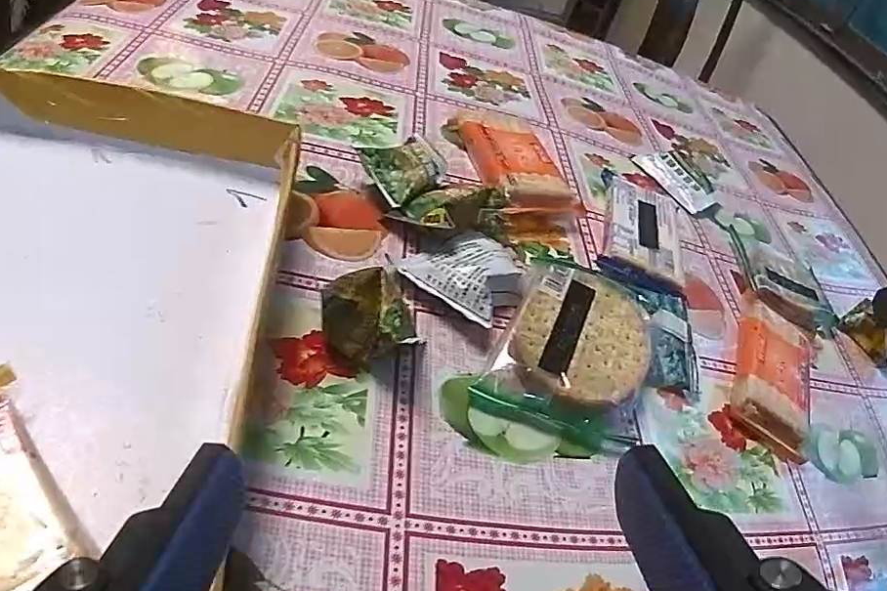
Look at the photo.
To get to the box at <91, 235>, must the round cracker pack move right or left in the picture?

left

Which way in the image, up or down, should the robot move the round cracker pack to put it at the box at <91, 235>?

up

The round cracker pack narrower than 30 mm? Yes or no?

No.

